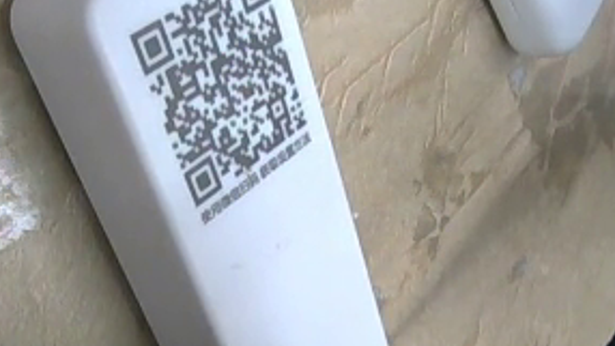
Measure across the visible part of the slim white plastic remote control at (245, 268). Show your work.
Physical size ~ 3.8 cm
Edges: (145, 315), (352, 220)
Size in the image = sqrt((352 - 145)**2 + (315 - 220)**2) = 228 px
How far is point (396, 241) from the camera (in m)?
0.191
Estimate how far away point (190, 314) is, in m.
0.126
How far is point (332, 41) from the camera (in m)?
0.162
